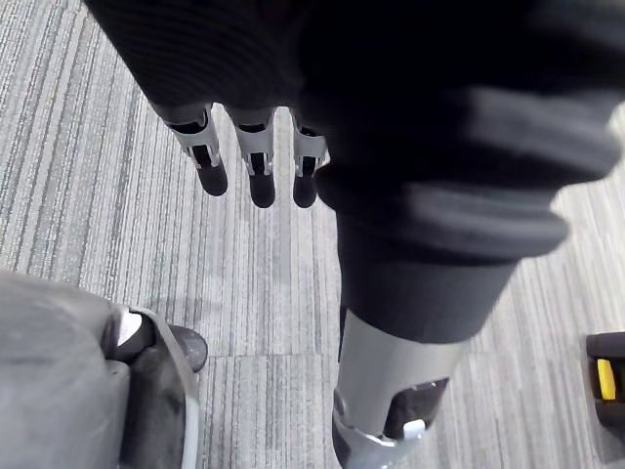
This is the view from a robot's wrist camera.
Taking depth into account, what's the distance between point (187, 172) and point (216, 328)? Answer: About 0.233 meters
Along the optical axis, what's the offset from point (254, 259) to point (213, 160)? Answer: About -0.311 meters
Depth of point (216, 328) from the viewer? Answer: About 0.413 meters
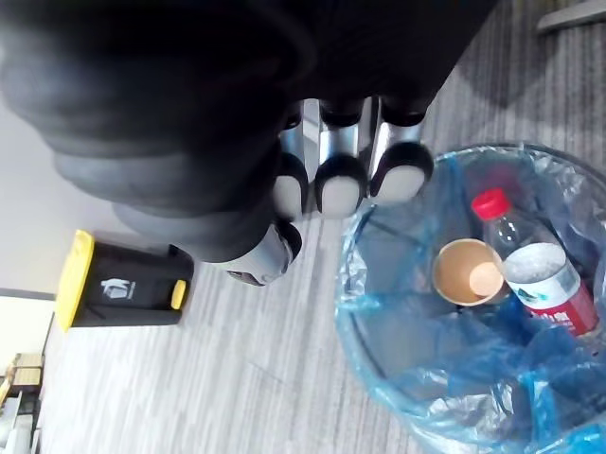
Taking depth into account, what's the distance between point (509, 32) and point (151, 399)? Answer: About 1.737 meters
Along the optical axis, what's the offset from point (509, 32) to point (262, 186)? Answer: About -0.397 meters
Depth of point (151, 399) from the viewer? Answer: About 1.328 meters
